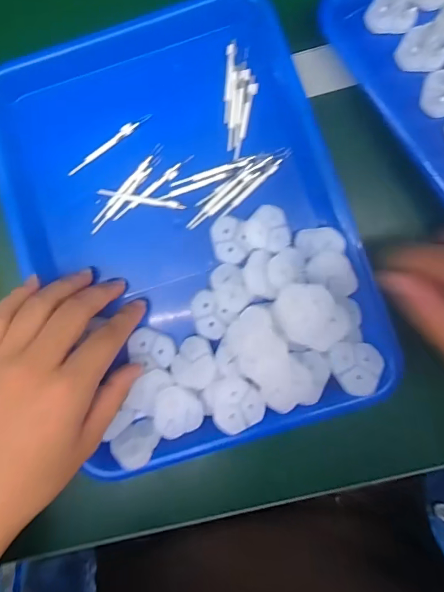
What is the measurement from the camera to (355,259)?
31.9cm

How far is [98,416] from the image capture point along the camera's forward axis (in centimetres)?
29.0

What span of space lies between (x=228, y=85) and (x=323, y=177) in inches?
4.30

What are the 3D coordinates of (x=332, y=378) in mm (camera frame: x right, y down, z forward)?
(76, 53, 327)

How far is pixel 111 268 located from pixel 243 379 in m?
0.13

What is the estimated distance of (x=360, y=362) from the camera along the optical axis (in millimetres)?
329

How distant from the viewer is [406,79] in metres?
0.33

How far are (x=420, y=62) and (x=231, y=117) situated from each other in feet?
0.50

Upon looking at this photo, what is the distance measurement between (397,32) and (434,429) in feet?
1.11

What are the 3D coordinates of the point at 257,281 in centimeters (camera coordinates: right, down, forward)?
(2.4, -1.4, 32.2)

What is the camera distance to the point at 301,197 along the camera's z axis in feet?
1.10

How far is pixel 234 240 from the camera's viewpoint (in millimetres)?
334

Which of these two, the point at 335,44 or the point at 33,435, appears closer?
the point at 33,435

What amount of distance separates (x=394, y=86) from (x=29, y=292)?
1.057 feet

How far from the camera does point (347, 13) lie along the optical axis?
12.54 inches

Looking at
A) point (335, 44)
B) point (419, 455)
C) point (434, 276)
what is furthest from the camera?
point (419, 455)

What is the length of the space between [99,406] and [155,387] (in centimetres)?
5.1

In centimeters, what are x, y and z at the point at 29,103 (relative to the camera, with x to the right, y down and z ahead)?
(-16.0, -16.0, 31.2)

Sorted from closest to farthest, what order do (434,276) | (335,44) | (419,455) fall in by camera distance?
(434,276)
(335,44)
(419,455)

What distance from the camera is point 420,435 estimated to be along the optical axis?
16.79 inches

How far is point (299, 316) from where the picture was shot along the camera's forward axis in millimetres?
315

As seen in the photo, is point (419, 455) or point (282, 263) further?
point (419, 455)
